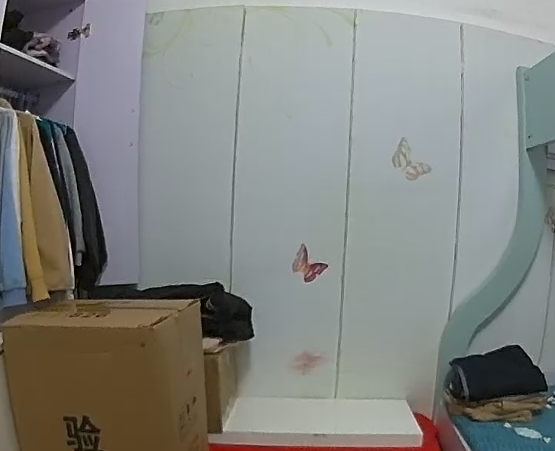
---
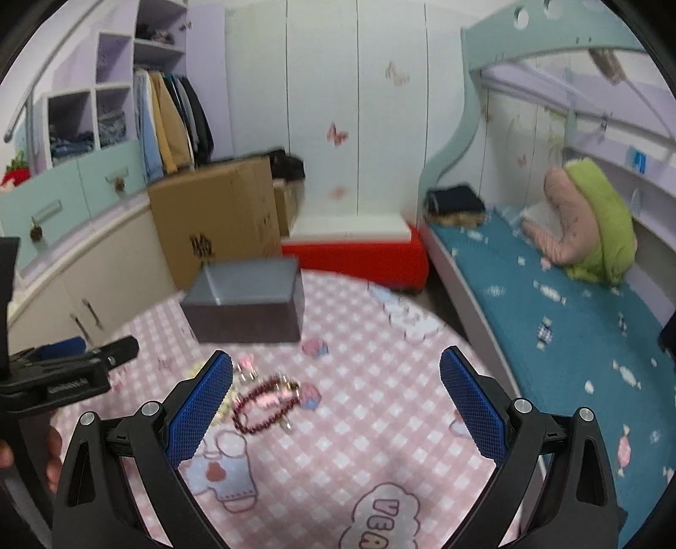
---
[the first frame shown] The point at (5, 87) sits 1.5 m from the camera.
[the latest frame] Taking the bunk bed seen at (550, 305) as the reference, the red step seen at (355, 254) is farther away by 0.6 m.
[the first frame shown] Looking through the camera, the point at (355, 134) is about 1.7 m away.
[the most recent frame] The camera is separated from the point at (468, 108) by 1.1 m.
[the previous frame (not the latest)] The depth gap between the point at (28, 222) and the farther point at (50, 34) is 0.4 m.
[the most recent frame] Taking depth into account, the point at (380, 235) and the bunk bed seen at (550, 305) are 0.9 m apart.
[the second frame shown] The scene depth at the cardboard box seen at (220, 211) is 0.8 m.
